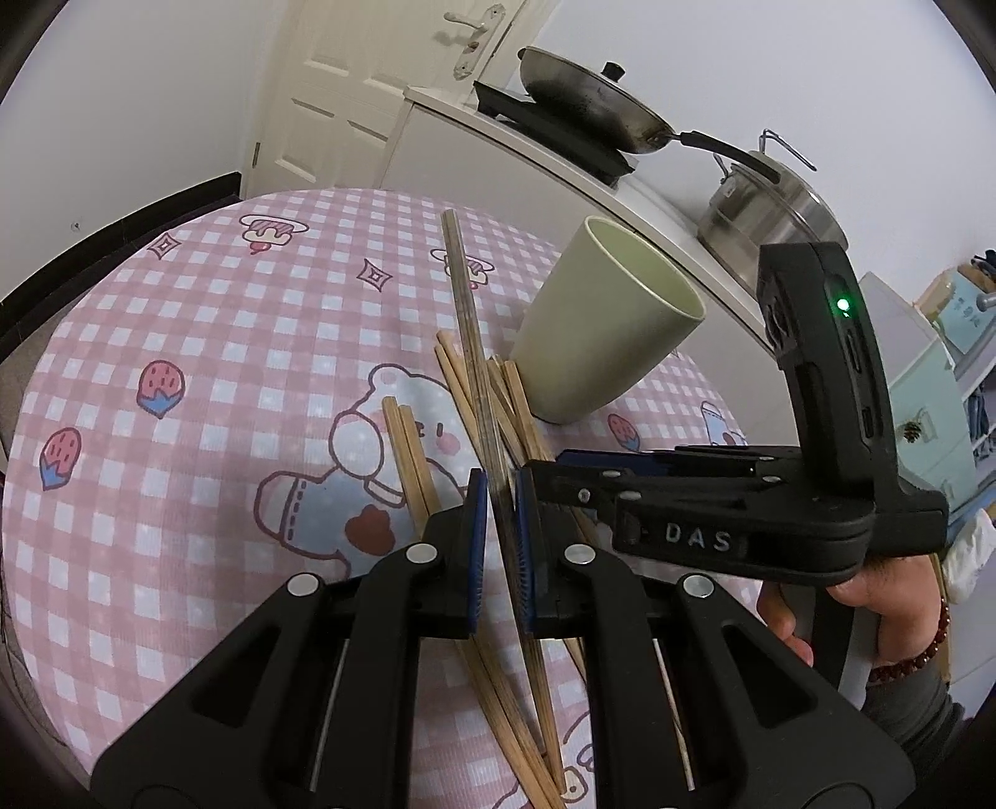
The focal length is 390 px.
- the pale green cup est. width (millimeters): 69
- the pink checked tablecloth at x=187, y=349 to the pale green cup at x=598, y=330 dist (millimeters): 197
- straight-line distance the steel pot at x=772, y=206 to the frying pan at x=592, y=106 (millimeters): 342
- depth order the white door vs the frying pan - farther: white door
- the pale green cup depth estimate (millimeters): 169
